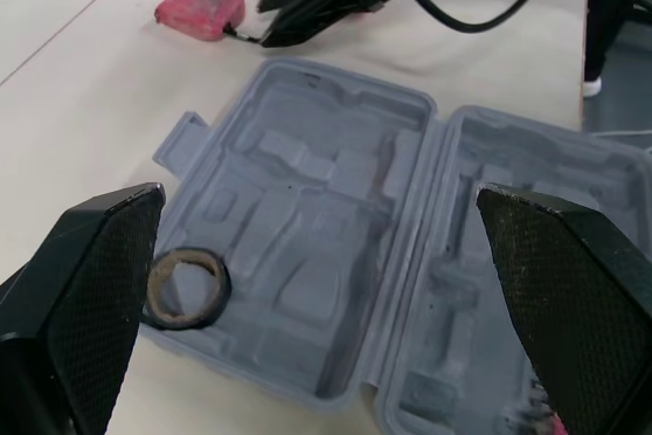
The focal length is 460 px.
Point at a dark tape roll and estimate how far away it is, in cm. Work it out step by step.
Location: (206, 260)
Edges: (186, 329), (190, 248)
Size in the image = √((190 − 186)² + (329 − 248)²) = 81 px
Real size ≈ 4.1 cm
Depth = focal length × real size / size in the image = 460 × 4.1 / 81 = 23.3 cm
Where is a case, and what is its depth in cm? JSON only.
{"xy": [331, 190], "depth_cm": 26.6}
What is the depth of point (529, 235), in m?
0.082
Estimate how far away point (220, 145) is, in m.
0.276
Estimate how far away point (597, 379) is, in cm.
6.4
